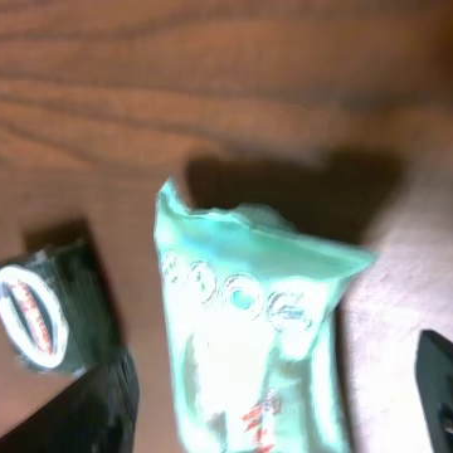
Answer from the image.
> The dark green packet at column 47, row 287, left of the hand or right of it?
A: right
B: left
B
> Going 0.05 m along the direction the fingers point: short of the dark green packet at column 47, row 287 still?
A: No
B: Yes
B
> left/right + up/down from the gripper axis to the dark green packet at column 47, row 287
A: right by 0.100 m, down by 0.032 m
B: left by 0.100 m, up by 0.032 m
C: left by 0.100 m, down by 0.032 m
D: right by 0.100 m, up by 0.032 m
C
